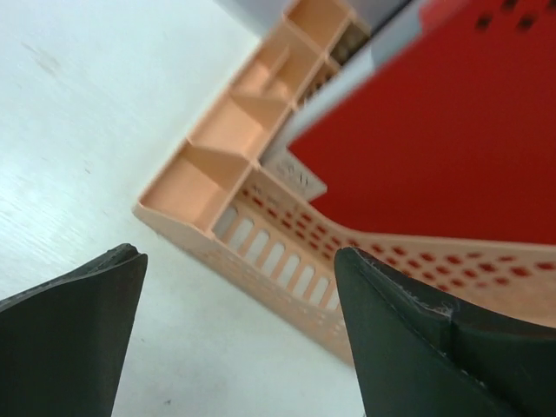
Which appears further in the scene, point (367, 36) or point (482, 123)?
point (367, 36)

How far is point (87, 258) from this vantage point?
0.342 metres

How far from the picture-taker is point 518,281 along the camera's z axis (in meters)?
0.303

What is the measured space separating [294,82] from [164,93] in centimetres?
15.0

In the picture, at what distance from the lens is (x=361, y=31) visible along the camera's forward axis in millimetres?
447

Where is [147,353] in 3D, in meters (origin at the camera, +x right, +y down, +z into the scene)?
(-0.126, 0.139, 0.351)

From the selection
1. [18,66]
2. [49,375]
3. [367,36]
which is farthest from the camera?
[367,36]

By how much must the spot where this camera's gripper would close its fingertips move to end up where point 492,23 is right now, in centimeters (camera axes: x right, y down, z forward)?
(13.6, -12.2, 7.2)

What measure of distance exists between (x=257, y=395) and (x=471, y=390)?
372 mm

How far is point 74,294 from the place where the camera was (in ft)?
0.289

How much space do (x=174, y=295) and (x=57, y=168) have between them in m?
0.168

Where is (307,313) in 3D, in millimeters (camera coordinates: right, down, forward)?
(28, 101, 369)

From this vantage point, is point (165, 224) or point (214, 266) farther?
point (214, 266)

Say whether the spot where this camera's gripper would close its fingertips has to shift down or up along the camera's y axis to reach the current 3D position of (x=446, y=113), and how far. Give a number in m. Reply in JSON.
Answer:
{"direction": "up", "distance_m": 0.083}

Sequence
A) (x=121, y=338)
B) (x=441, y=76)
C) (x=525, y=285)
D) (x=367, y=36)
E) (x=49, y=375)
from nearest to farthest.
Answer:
(x=49, y=375) → (x=121, y=338) → (x=441, y=76) → (x=525, y=285) → (x=367, y=36)

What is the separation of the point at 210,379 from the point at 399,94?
0.313 metres

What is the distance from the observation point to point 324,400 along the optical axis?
432 mm

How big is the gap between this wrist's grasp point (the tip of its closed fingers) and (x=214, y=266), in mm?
245

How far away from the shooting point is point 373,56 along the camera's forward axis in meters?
0.294

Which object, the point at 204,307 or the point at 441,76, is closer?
the point at 441,76

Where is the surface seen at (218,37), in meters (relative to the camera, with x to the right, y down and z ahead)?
(-0.075, -0.212, 0.462)

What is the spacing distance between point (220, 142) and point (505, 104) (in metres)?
0.263

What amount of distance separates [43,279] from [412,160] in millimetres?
331

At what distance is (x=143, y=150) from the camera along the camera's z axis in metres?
0.389

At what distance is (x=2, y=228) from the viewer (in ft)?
1.026

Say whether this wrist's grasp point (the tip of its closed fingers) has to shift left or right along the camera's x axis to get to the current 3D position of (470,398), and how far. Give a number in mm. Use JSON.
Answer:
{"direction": "right", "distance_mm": 49}

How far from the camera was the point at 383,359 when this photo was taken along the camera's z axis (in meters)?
0.105
